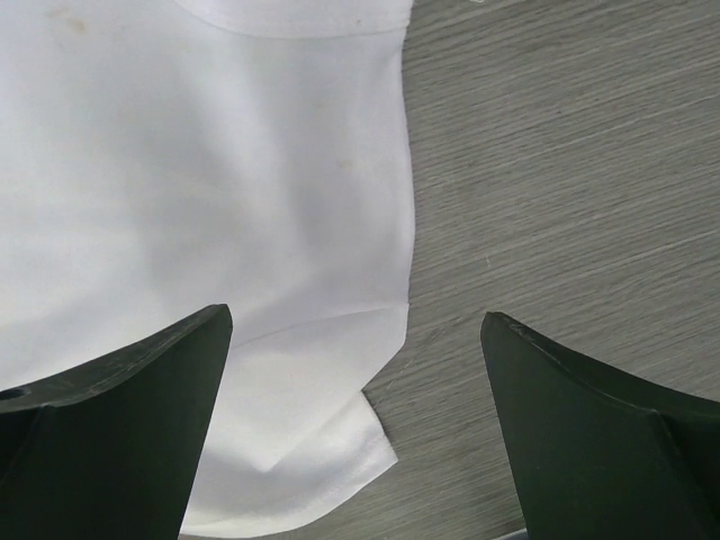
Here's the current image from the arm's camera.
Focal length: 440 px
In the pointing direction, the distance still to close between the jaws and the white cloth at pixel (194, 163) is 0.070 m.
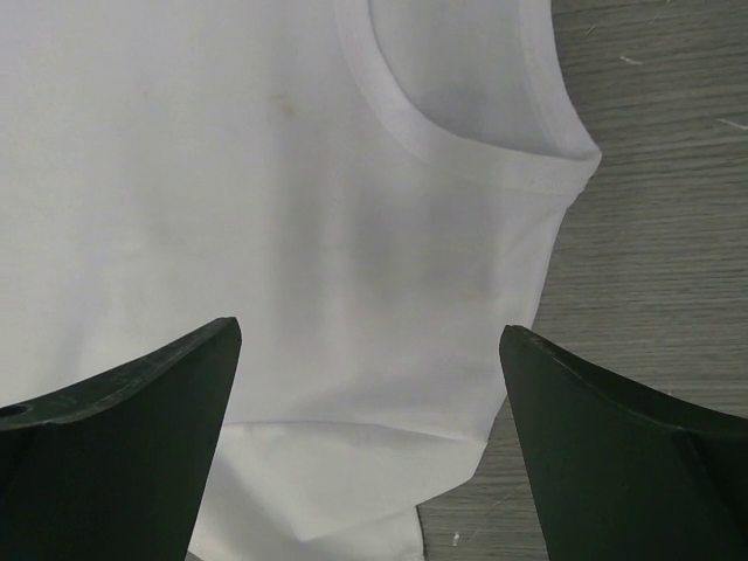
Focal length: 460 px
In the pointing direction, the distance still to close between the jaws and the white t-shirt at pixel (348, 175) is 0.080 m.
